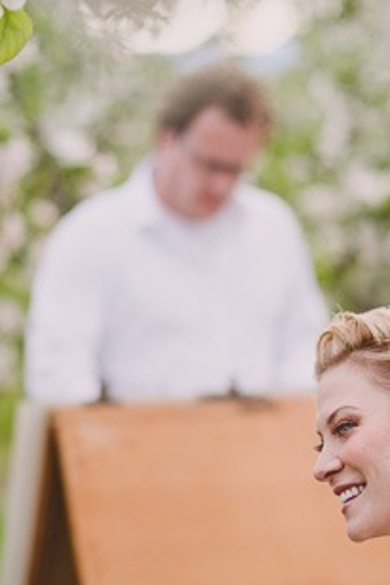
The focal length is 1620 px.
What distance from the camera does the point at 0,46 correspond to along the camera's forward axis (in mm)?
2150

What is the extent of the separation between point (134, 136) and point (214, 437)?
10.9 feet

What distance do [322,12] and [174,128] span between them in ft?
3.21

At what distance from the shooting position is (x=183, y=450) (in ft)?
11.7

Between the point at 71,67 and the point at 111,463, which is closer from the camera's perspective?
the point at 111,463

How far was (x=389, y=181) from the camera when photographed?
6151mm

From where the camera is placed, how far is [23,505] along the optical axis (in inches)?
144

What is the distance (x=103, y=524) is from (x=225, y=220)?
1.07 meters

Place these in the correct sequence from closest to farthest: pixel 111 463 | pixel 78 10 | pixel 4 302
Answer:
pixel 78 10
pixel 111 463
pixel 4 302

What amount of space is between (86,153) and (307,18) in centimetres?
284

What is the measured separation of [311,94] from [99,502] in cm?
408

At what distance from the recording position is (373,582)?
3.59 metres

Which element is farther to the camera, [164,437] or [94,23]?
[164,437]

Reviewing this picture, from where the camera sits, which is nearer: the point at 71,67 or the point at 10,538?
the point at 10,538

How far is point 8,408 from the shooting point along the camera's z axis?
32.5ft

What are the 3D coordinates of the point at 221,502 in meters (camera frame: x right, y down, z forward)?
(0.06, 0.46, 3.56)

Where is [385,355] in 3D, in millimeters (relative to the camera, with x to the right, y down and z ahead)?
(246, 81, 2089)

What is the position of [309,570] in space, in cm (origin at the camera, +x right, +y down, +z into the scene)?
(25, 61, 355)

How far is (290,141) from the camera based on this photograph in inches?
261

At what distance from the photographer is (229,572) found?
3481 millimetres

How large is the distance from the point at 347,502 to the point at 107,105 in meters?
4.77

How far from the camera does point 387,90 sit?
6675 mm

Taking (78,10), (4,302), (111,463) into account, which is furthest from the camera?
(4,302)
